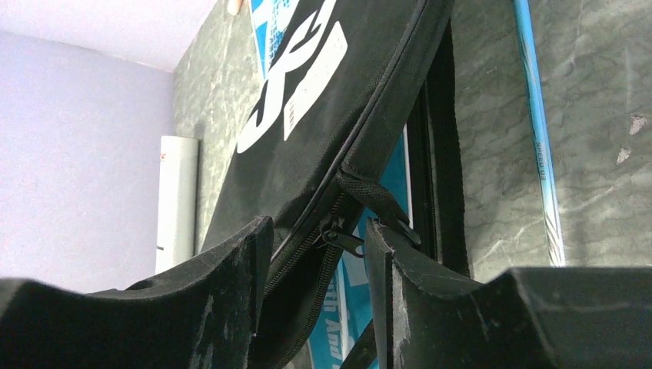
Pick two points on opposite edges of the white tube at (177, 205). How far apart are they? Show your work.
Physical size ≈ 6.4 cm
Endpoints: (159, 204), (195, 206)
Size in pixels = √((195 - 159)² + (206 - 204)²) = 36 px
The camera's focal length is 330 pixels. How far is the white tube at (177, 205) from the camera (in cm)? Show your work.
Distance from the camera = focal length · physical size / size in pixels = 330 · 6.4 / 36 = 58.7 cm
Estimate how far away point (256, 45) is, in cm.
42.7
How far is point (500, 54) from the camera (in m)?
0.20
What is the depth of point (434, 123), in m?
0.23
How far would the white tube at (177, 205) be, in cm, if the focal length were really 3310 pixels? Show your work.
Distance from the camera = focal length · physical size / size in pixels = 3310 · 6.4 / 36 = 588.4 cm
